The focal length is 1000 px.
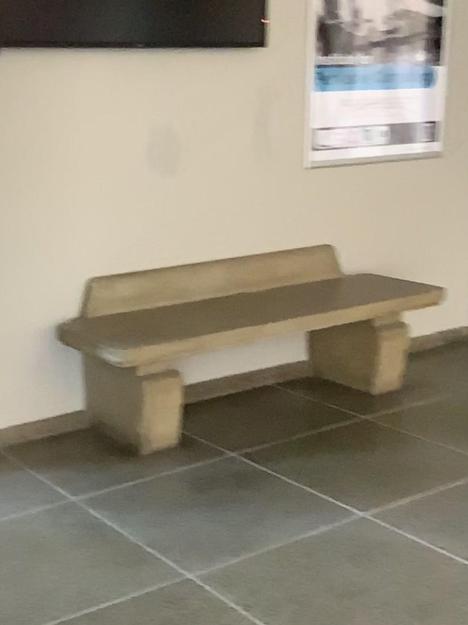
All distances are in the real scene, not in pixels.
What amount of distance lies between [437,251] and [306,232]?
82 centimetres

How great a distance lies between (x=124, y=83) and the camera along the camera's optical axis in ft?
12.9

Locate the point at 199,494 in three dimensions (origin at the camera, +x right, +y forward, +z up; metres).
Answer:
(-0.12, 3.33, -0.61)

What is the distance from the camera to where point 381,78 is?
4.73 m

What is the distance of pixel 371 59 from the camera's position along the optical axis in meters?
4.67

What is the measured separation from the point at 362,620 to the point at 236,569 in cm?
42

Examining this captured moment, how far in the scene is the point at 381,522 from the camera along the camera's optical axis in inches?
124

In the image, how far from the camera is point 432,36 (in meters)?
4.86

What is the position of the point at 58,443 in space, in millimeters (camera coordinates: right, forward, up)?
(-669, 3769, -499)

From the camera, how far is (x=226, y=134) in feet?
14.0

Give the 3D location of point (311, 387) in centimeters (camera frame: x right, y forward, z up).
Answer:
(34, 447, -33)

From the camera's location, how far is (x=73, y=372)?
157 inches

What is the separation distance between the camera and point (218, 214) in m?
4.32

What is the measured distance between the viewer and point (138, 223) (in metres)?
4.08

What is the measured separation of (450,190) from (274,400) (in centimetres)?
155
